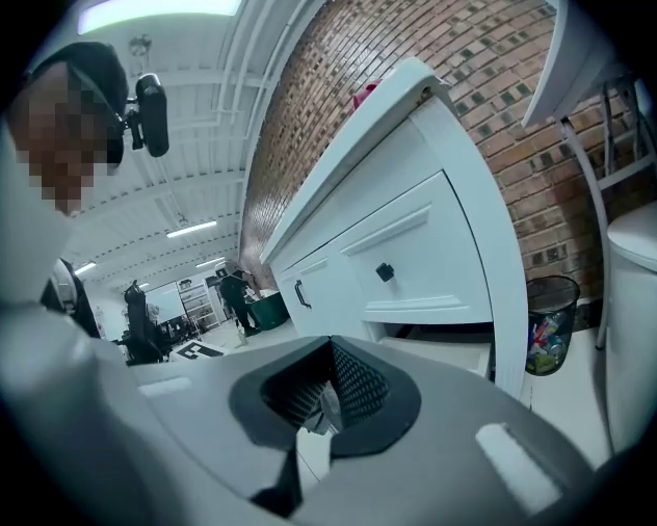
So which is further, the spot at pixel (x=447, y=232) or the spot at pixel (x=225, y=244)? spot at pixel (x=225, y=244)
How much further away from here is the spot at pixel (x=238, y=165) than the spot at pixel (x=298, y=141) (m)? 1.28
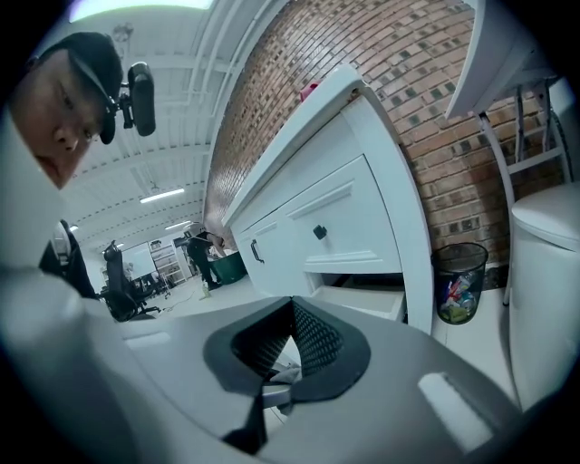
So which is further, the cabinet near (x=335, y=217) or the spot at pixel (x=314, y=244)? spot at pixel (x=314, y=244)
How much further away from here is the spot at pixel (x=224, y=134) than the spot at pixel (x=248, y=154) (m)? 0.34
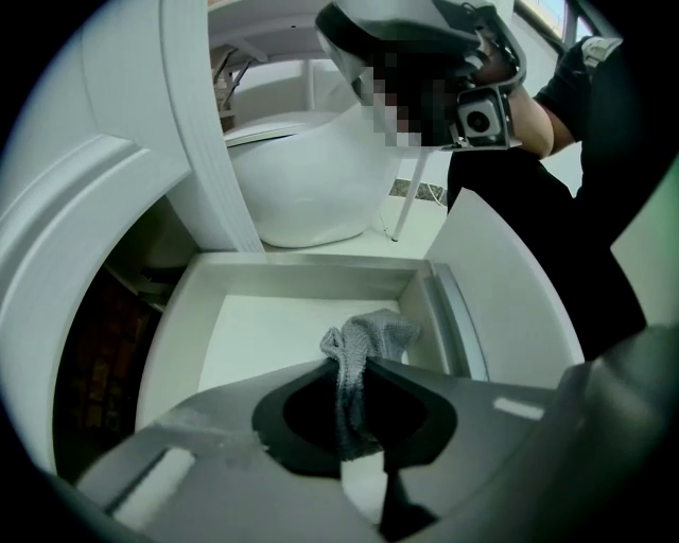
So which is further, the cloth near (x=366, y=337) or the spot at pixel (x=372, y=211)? spot at pixel (x=372, y=211)
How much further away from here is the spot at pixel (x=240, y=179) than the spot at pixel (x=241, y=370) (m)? 0.24
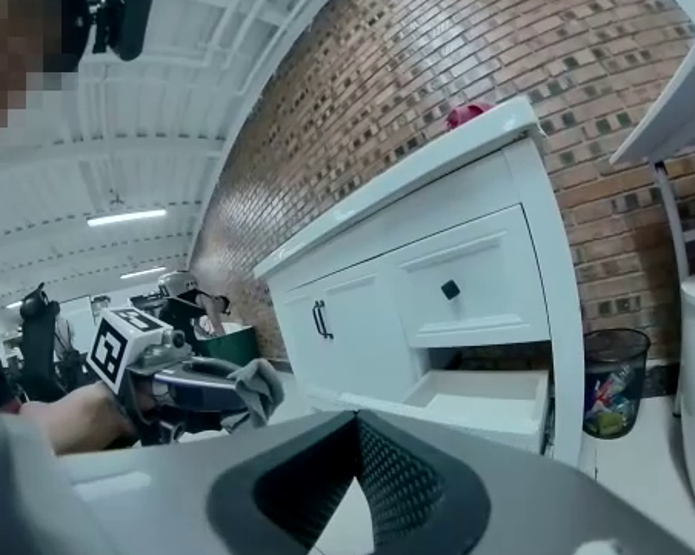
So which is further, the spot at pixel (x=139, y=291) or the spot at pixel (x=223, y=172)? spot at pixel (x=139, y=291)
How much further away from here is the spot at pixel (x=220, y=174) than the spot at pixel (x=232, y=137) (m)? 0.43
